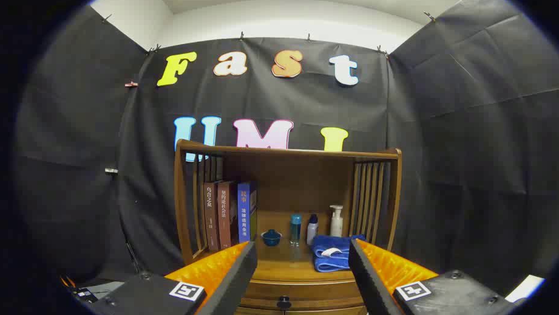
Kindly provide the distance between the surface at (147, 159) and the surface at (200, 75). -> 0.734 m
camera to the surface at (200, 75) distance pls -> 1.195 m
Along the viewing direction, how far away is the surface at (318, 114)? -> 1.131 m
